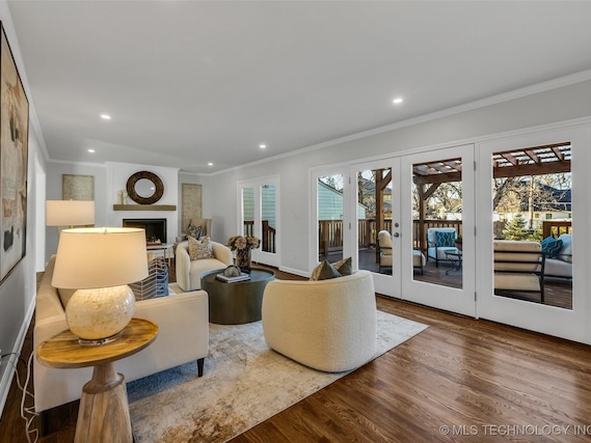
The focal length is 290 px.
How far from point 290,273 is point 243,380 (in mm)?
3646

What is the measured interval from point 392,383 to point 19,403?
8.12 feet

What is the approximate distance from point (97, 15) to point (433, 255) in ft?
13.1

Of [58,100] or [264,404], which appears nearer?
[264,404]

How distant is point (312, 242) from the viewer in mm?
5240

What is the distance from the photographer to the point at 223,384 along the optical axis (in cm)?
206

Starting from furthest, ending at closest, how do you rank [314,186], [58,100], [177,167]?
[177,167] > [314,186] > [58,100]

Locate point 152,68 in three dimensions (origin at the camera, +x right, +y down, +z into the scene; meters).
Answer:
(-1.23, -1.31, 2.52)

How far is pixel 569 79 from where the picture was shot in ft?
8.65

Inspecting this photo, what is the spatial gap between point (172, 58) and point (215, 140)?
2.53 meters

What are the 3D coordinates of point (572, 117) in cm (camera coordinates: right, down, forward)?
(251, -94, 264)

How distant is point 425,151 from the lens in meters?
3.68

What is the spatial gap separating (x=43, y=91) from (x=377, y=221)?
13.7 ft

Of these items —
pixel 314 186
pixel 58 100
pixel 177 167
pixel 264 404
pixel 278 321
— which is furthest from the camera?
pixel 177 167

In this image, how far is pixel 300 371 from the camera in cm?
222

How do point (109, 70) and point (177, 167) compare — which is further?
point (177, 167)

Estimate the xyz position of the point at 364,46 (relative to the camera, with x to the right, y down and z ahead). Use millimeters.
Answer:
(511, -1306, 2183)

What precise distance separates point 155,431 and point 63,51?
273cm

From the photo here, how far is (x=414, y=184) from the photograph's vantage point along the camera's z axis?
3.81 metres

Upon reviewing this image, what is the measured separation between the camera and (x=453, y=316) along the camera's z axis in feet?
11.1

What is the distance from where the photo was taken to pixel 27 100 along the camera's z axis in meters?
2.83

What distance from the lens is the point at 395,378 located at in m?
2.15
